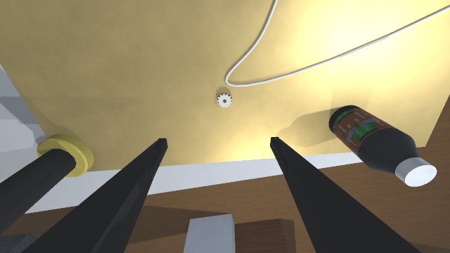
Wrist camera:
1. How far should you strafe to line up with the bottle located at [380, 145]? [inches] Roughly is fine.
8 inches to the right
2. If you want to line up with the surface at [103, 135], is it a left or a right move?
left
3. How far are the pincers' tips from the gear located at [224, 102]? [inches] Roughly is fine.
roughly 6 inches
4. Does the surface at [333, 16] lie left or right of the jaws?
right
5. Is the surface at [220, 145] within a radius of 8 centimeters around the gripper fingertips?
nope
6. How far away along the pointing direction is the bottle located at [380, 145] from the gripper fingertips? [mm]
roughly 54 millimeters
